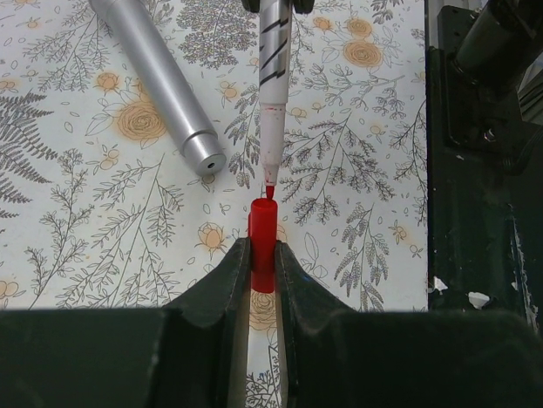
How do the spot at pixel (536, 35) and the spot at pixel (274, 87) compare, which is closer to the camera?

The spot at pixel (274, 87)

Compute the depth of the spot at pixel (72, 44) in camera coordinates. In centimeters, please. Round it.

Roughly 31 centimeters

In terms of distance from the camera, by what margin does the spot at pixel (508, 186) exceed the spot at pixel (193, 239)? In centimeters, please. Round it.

Roughly 5 centimeters

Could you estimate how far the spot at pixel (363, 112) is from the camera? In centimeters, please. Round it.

Roughly 30 centimeters

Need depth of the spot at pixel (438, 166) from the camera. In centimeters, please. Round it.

Roughly 29 centimeters

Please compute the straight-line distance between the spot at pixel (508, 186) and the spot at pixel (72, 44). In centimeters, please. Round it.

Roughly 40 centimeters

